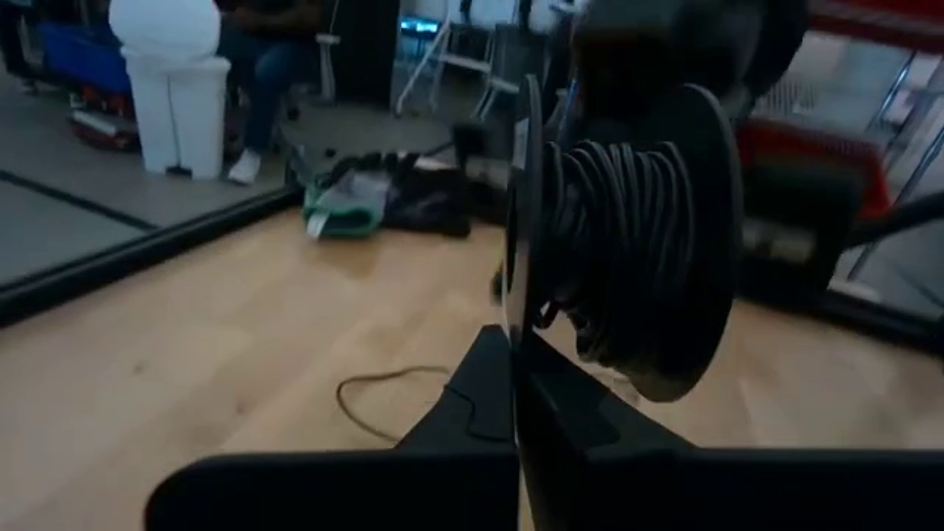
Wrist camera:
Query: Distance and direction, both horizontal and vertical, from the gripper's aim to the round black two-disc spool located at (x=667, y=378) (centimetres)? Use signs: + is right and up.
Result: (+3.2, -0.2)
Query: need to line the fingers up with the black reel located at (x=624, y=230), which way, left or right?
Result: right
